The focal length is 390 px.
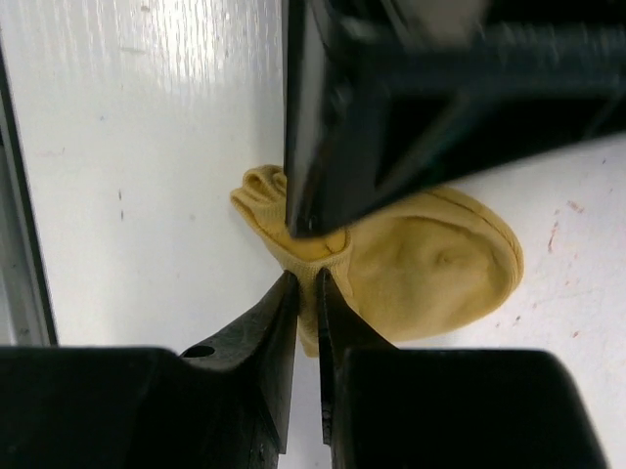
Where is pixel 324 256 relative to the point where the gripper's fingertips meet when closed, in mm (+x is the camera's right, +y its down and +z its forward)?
(7, -10, -8)

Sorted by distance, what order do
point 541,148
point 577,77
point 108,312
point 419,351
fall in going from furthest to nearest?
point 108,312
point 541,148
point 577,77
point 419,351

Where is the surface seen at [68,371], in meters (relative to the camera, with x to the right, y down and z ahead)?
(-0.022, 0.012, 0.033)

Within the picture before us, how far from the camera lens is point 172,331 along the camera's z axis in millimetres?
165

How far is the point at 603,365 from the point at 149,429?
0.22 m

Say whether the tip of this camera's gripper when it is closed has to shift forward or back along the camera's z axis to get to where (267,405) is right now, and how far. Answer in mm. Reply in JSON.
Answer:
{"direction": "back", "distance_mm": 69}

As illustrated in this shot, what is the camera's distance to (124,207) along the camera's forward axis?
15.0 centimetres

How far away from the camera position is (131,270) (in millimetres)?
157

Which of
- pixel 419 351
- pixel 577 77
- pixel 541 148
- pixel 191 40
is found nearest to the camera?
pixel 419 351

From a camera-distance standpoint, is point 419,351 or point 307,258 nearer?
point 419,351

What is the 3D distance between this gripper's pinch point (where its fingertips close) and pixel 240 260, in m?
0.03

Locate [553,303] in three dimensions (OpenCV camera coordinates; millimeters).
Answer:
(108, 33, 177)

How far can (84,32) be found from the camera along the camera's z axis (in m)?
0.13

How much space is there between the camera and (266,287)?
0.536ft

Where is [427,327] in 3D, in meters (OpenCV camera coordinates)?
(0.044, 0.039, 0.157)

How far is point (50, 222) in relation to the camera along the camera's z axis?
5.87 inches

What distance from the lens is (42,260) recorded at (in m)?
0.15

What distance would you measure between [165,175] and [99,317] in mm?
68

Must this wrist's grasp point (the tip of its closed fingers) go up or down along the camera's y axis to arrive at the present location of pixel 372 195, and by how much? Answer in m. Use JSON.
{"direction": "up", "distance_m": 0.029}

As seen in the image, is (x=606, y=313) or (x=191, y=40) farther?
(x=606, y=313)

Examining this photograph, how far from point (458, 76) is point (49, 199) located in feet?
0.51

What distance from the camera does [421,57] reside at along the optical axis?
56 millimetres

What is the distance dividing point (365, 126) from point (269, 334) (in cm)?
5.1

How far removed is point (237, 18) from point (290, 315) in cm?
10.6

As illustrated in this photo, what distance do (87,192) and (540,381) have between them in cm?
16.1

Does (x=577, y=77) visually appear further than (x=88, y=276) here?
No

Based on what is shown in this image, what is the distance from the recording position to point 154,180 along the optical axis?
0.15 metres
